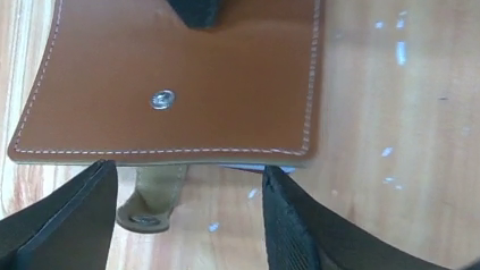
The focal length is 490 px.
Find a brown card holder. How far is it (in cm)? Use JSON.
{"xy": [160, 93], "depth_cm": 16.5}
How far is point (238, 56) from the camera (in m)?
0.169
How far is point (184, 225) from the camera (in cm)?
20.2
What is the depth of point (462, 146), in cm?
18.3
